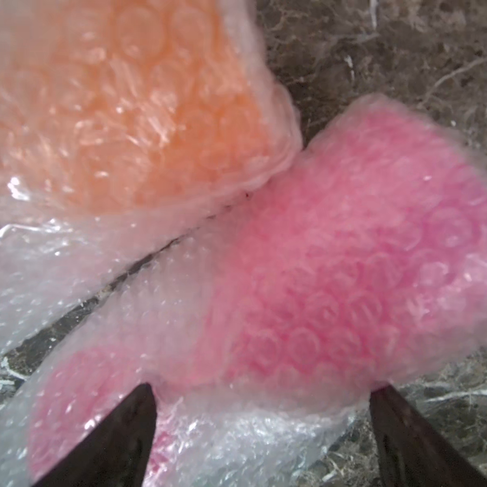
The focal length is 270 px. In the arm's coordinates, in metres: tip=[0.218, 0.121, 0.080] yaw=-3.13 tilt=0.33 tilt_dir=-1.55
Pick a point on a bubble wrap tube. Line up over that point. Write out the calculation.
Bubble wrap tube: at (78, 124)
Where the gripper would land: (264, 313)
Gap right in the image ~ -0.047 m
Gap up in the image ~ 0.081 m
Image right, in the arm's axes = (cos(yaw), sin(yaw)) = (cos(-3.13), sin(-3.13)) = (-1.000, -0.012)
Image up, in the arm's axes = (-sin(yaw), cos(yaw)) = (0.012, -1.000)
Move = gap right * image right + gap up * image up = -0.047 * (-1.000, -0.012) + 0.081 * (0.012, -1.000) = (0.048, -0.080) m
Target = tip + move = (0.218, 0.121) + (0.048, -0.080) = (0.266, 0.041) m
Length of the move = sqrt(0.048**2 + (-0.080)**2) = 0.093 m
Lined up to begin with (within 0.02 m)? 0.093 >= 0.02, so no
